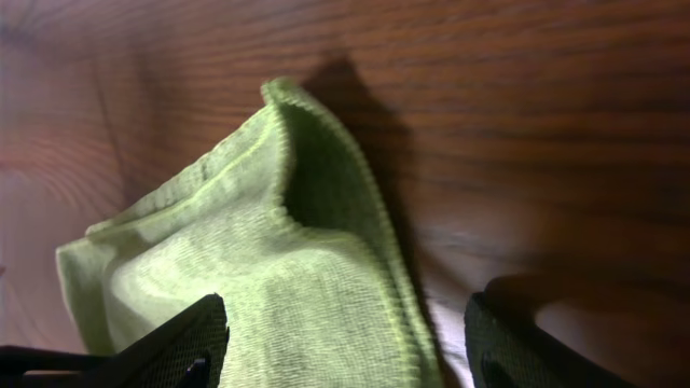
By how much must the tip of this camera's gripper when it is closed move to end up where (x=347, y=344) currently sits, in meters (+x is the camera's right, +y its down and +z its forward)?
(0.002, 0.019, 0.028)

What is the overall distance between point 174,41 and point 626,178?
0.731ft

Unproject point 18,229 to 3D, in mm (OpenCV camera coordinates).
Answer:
(-504, 57, 540)

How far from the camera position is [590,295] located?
3.16 inches

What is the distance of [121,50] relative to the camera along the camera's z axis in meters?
0.257

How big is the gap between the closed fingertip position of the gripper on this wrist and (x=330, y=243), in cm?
3.0

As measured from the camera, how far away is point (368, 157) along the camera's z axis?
11.9cm

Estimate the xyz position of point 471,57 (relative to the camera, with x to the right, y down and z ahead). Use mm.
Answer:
(36, -37, 96)

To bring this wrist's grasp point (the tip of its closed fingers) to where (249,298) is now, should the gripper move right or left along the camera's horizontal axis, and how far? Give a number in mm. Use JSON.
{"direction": "left", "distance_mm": 40}

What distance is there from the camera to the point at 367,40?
118 millimetres

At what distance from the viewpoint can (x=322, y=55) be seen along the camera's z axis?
0.131m

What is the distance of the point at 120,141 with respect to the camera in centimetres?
26.2

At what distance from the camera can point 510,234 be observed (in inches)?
3.57

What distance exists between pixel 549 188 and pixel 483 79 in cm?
3.3

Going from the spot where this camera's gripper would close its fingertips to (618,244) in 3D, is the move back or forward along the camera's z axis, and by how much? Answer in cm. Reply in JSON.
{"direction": "back", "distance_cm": 1.8}

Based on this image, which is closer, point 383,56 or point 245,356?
point 383,56

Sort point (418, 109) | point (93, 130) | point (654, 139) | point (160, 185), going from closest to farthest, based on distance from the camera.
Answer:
point (654, 139) → point (418, 109) → point (160, 185) → point (93, 130)

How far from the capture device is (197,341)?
0.254 feet

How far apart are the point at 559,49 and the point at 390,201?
0.197 ft

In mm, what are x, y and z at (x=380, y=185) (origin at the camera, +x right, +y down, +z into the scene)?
(13, -2, 116)

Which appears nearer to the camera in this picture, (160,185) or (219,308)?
(219,308)

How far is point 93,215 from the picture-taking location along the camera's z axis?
307mm

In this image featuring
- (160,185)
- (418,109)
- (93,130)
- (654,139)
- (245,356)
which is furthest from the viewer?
(93,130)

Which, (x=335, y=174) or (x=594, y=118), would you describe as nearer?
(x=594, y=118)

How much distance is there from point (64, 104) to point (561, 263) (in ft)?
1.491

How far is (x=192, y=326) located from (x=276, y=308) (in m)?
0.072

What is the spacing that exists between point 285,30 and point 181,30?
3.58 inches
